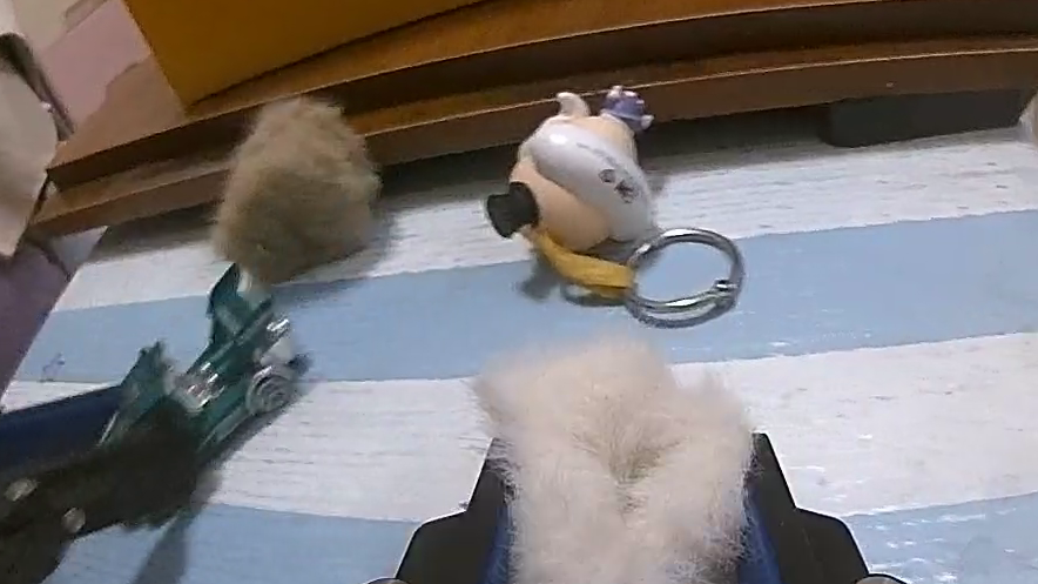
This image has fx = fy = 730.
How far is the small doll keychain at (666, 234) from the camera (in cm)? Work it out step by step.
Physical size ≈ 5.9 cm
Edge pixels: (530, 137), (741, 287)
Apparent size = √((741 - 530)² + (287 - 137)²) = 259 px
Depth = focal length × physical size / apparent size = 730 × 5.9 / 259 = 16.6 cm
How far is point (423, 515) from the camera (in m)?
0.137
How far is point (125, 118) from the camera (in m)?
0.251
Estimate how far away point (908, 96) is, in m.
0.180
